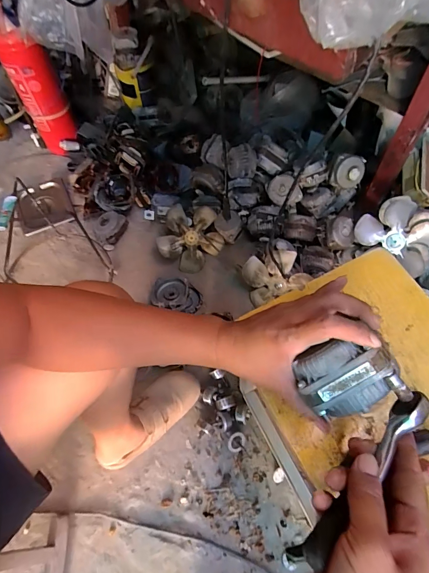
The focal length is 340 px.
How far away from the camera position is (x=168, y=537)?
2.183ft

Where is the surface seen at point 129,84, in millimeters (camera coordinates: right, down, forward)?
(-302, -717, 1212)

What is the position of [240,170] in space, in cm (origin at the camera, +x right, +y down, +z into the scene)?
(6.8, -30.1, 88.0)

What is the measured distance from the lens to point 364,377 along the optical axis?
10.92 inches

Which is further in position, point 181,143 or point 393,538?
point 181,143

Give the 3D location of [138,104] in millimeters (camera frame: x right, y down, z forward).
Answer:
(-273, -650, 1216)

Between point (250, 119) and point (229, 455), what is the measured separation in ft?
3.209

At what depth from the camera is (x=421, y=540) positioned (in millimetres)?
209

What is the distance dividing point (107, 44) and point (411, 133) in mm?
662

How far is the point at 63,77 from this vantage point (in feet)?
4.452

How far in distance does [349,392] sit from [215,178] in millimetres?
791

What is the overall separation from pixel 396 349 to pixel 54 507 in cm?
71.6

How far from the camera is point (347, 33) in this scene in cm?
36.3

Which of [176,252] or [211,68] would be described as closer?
[176,252]

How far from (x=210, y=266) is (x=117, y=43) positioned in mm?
795

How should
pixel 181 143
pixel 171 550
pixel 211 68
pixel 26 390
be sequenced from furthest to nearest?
pixel 211 68 → pixel 181 143 → pixel 171 550 → pixel 26 390

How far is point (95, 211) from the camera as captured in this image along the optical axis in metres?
1.022

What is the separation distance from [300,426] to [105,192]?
2.792 ft

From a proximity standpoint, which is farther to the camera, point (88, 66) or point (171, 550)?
point (88, 66)

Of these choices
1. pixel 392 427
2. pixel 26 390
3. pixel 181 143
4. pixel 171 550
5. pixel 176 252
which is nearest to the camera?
pixel 392 427

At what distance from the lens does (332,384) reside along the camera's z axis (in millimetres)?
288

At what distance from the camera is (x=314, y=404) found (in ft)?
0.977

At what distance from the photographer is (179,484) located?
27.75 inches
